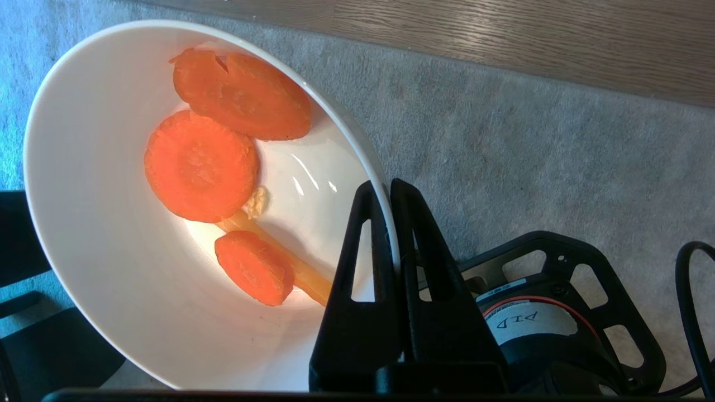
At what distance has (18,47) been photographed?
998 millimetres

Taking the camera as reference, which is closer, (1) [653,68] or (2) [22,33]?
(1) [653,68]

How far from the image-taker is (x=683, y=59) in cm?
62.4

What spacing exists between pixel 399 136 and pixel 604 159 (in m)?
0.399

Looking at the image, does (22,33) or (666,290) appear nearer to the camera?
(666,290)

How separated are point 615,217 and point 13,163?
1.606 meters

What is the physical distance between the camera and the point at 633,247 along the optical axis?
2.293 ft

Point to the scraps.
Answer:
(201, 167)

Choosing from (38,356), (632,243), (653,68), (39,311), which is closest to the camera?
(653,68)

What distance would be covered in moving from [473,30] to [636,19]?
277mm

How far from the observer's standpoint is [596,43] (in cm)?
65.1

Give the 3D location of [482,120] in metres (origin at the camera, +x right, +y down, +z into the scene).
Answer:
(0.248, -0.164, 0.722)

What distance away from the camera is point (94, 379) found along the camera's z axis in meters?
0.984

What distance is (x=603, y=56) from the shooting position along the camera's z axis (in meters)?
0.652

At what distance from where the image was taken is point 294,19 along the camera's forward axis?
78.0 cm

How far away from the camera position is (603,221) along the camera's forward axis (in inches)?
27.69

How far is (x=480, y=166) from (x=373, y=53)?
32.4cm

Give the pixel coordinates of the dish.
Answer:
(101, 252)

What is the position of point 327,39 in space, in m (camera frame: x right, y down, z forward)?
(-0.070, -0.349, 0.768)
